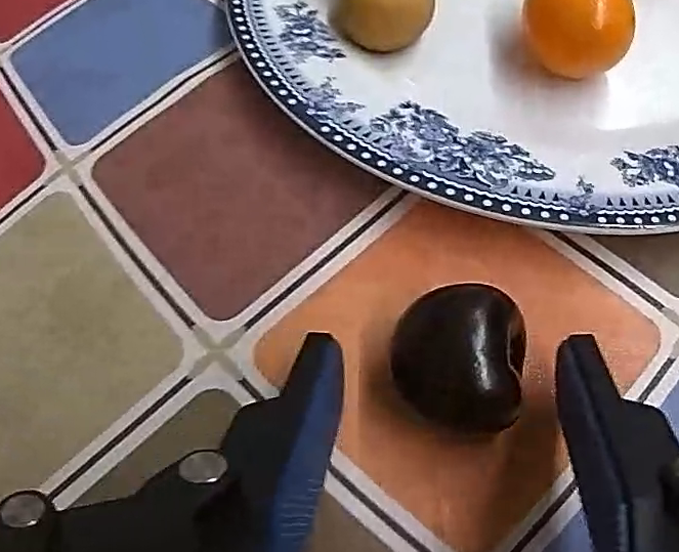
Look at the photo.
(1) Guess how far the surface at (x=540, y=76) is from the lens. In inches, please. Roughly is fine. Answer in a sentence.
Solution: The range from the camera to the surface at (x=540, y=76) is 6 inches.
(2) How far does the camera sit from the surface at (x=46, y=206) in inches? Roughly is fine. Answer in a sentence.
Solution: The distance between the lens and the surface at (x=46, y=206) is 6 inches.
(3) The surface at (x=315, y=412) and the surface at (x=113, y=274): which one is nearer to the camera? Answer in a sentence.
Solution: Depth-wise, of the surface at (x=315, y=412) and the surface at (x=113, y=274), the nearer is the surface at (x=315, y=412).
(4) what is distance between the surface at (x=315, y=412) and the surface at (x=113, y=274)
In inches, please. Roughly is fine. Answer in a sentence.
Solution: In the real scene, the surface at (x=315, y=412) and the surface at (x=113, y=274) are separated by 3 inches, point to point.
(5) How much distance separates the camera from the surface at (x=528, y=406) in inches? Roughly is fine. Answer in a sentence.
Solution: From the viewpoint of this photo, the surface at (x=528, y=406) is 5 inches away.
(6) which one is more distant the surface at (x=463, y=426) or the surface at (x=246, y=47)
Answer in a sentence.
Solution: Between the surface at (x=463, y=426) and the surface at (x=246, y=47), the more distant from the lens is the surface at (x=246, y=47).
